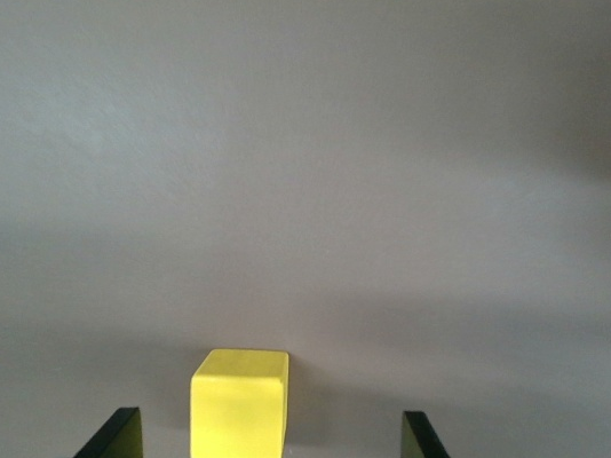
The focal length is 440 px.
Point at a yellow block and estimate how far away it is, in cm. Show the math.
Position in the image: (239, 408)
Edges: (190, 405), (287, 409)
Apparent span = √((287 - 190)² + (409 - 405)²) = 97 px
Physical span ≈ 5.2 cm
Distance = focal length · physical span / apparent span = 440 · 5.2 / 97 = 23.6 cm
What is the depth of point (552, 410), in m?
0.277
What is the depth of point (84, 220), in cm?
27.2
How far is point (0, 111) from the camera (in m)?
0.267
